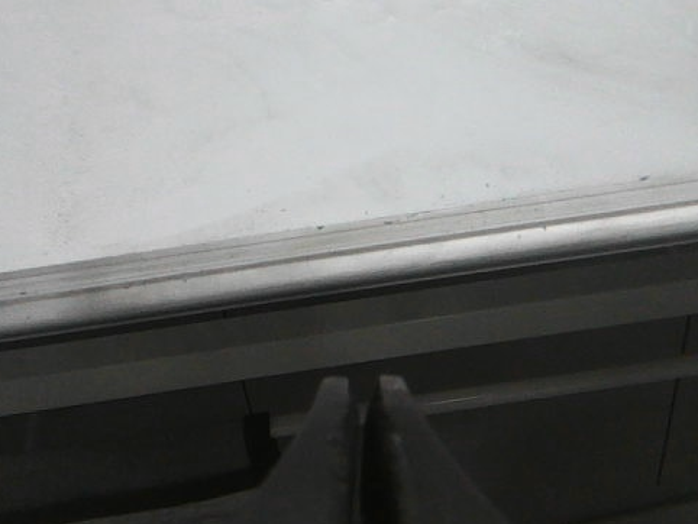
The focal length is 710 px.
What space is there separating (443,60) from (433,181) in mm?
41

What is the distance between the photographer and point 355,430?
0.10m

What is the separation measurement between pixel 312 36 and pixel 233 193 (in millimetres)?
57

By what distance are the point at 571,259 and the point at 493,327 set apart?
37mm

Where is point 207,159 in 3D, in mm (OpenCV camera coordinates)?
(-45, -33, 227)

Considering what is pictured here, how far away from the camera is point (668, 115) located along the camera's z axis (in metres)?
0.23

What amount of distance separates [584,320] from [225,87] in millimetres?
144

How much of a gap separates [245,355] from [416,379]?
0.275 ft

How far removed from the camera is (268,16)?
9.06 inches

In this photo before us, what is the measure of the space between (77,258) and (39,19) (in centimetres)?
7.8

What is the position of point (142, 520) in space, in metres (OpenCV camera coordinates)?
(-0.093, 0.116, 0.333)

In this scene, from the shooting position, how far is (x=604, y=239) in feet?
0.73

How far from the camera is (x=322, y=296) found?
221 mm

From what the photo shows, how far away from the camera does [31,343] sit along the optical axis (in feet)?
0.73

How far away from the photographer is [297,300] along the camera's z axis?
22.1cm

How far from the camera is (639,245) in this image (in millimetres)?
222

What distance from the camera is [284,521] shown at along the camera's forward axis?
7.4 centimetres

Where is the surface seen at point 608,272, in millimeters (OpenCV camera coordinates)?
(83, 3, 229)
